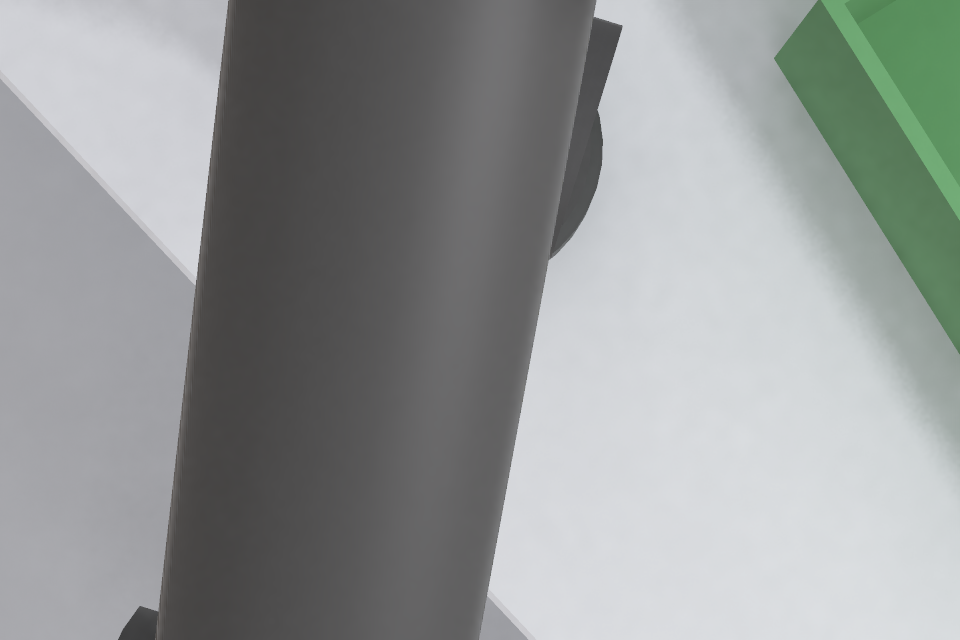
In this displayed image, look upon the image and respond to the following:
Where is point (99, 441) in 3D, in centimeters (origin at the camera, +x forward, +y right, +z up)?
(166.0, -23.8, -7.6)

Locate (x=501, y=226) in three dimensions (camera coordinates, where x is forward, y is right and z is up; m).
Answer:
(0.377, 0.003, 0.013)

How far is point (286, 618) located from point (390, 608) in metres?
0.02

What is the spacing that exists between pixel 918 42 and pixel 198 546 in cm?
52.3

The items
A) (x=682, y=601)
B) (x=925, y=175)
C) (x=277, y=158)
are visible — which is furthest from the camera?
(x=682, y=601)

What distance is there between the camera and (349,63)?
359mm

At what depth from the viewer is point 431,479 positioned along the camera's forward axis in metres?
0.39

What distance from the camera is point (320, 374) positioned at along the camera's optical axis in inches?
15.02

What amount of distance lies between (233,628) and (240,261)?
0.199ft

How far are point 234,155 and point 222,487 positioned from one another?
52mm

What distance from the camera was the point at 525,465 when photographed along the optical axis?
0.88 m

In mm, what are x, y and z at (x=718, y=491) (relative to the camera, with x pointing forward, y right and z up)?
(875, 78, -56)

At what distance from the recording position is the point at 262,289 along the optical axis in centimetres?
38.0

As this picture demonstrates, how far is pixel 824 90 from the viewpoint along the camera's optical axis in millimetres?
832

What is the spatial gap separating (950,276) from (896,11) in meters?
0.11

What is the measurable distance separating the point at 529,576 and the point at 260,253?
0.51m

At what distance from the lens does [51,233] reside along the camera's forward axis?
1.67m

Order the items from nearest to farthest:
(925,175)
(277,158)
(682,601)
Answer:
(277,158)
(925,175)
(682,601)

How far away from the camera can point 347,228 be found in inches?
14.58

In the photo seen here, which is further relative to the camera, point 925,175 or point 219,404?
point 925,175

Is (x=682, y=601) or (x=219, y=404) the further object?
(x=682, y=601)

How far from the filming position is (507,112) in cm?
36.6

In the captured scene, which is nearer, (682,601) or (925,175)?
(925,175)
